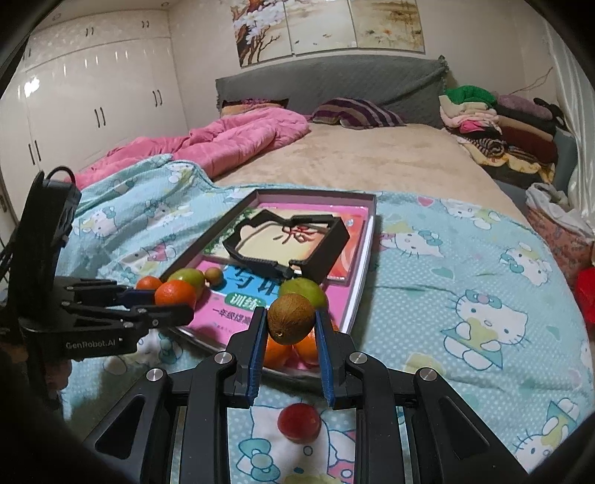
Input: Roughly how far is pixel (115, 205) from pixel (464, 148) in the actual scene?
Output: ~158.6 centimeters
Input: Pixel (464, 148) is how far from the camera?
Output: Its depth is about 95.5 centimeters.
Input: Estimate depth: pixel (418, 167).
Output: I'd estimate 54.1 centimeters.
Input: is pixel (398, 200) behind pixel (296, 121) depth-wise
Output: No
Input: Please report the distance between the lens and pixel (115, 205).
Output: Approximately 38.9 centimeters.
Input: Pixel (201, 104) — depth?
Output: 216.5 centimeters, roughly.
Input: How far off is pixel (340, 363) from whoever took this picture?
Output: I'd estimate 7.5 centimeters.
